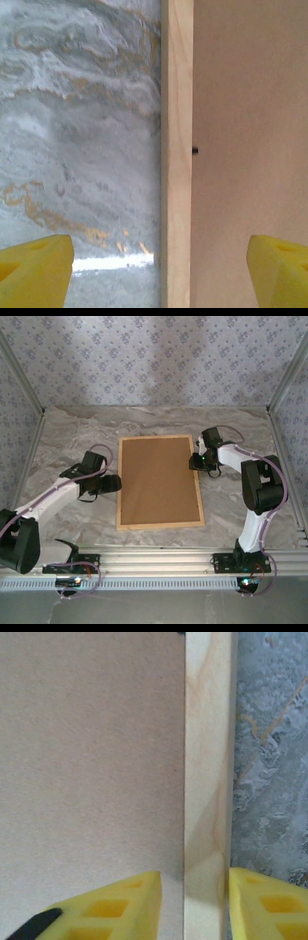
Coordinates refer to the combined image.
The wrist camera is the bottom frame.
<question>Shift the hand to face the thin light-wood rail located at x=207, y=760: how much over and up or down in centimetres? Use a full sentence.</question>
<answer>Depth aside, aligning with the thin light-wood rail located at x=207, y=760 needs a move of 0.4 centimetres right and 4.3 centimetres up.</answer>
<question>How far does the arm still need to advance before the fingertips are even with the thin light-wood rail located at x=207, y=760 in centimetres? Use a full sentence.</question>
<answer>Measured along the approach axis, the fingertips are short of the thin light-wood rail located at x=207, y=760 by 1.2 centimetres.</answer>
